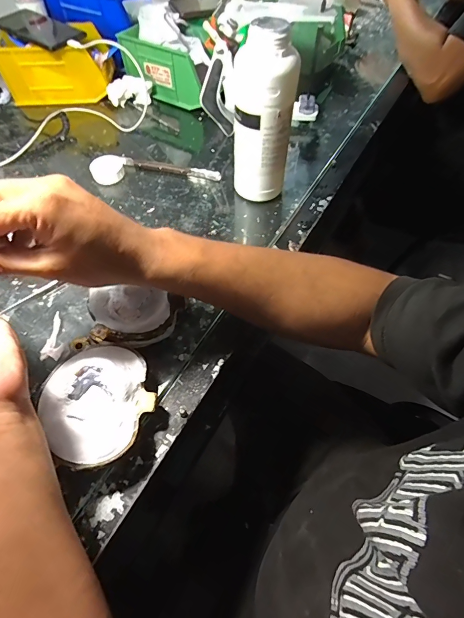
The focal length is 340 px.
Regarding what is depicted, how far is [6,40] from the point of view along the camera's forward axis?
1.928 feet

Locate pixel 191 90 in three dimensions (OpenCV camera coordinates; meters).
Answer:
(-0.068, -0.368, 0.577)

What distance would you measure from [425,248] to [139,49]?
36.87 inches

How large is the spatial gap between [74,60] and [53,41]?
20.0 centimetres

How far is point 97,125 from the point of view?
0.594 metres

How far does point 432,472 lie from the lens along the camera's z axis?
0.806 feet

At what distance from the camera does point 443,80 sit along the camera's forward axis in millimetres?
656

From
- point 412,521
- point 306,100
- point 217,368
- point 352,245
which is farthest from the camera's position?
point 352,245

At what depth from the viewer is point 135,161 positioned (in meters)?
0.515

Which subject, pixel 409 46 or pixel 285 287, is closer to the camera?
pixel 285 287

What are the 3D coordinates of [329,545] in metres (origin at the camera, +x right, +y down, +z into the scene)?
(0.079, 0.194, 0.280)

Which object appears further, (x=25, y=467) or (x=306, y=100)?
(x=306, y=100)

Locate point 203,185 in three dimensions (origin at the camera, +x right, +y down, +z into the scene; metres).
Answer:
(-0.042, -0.179, 0.497)

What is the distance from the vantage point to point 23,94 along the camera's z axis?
60.0cm

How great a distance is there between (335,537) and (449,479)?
11.3 centimetres

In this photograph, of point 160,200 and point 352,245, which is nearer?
point 160,200

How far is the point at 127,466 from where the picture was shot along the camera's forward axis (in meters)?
0.296

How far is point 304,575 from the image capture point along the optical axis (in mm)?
278

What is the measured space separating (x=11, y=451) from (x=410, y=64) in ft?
2.865

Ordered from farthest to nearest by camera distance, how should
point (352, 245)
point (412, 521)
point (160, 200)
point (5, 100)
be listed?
point (352, 245)
point (5, 100)
point (160, 200)
point (412, 521)

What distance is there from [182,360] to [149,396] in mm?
57

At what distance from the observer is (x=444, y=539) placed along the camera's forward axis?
0.185 metres

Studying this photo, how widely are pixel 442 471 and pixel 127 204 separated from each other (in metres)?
0.457
